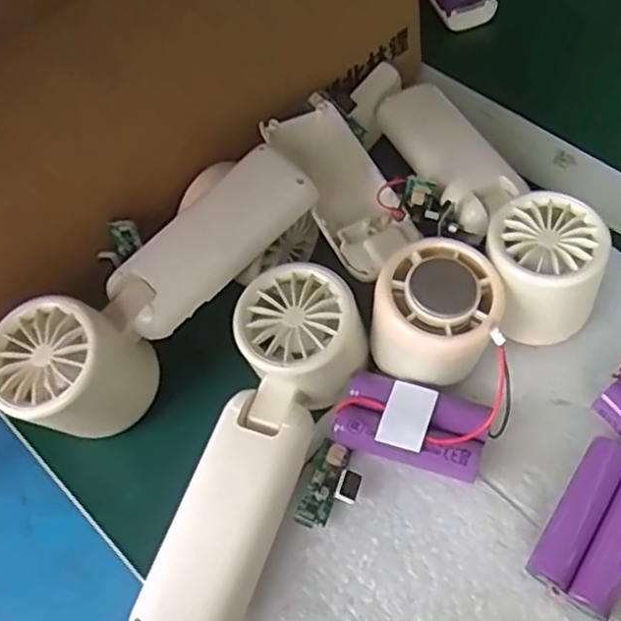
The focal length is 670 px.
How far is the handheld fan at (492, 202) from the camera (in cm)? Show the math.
Edges: (424, 83), (575, 334)
Physical size ~ 15.5 cm
Size in the image = sqrt((575 - 424)**2 + (334 - 83)**2) = 293 px
Distance from the camera = focal length * physical size / size in the image = 670 * 15.5 / 293 = 35.4 cm
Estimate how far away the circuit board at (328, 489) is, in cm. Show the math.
Edges: (339, 444), (310, 528)
Physical size ~ 3.9 cm
Size in the image = sqrt((339 - 310)**2 + (528 - 444)**2) = 89 px
Distance from the camera = focal length * physical size / size in the image = 670 * 3.9 / 89 = 29.4 cm
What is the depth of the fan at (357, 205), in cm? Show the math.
Edges: (320, 100), (460, 381)
Physical size ~ 15.4 cm
Size in the image = sqrt((460 - 320)**2 + (381 - 100)**2) = 314 px
Distance from the camera = focal length * physical size / size in the image = 670 * 15.4 / 314 = 32.9 cm
